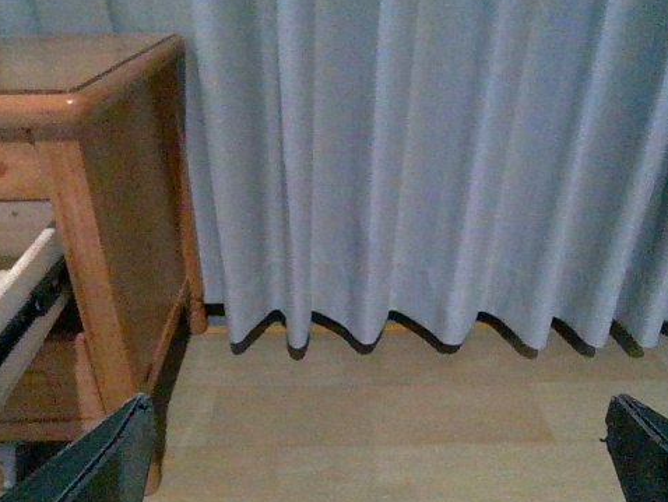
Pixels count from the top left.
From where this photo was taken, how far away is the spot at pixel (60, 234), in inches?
20.0 inches, roughly.
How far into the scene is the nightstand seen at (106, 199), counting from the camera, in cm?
53.5 centimetres or so.
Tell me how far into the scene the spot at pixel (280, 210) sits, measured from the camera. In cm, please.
It's 90.9 centimetres away.
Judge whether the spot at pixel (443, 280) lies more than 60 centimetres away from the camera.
Yes
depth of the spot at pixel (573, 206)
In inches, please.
Estimated at 33.9 inches.
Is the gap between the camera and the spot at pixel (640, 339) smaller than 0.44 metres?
No
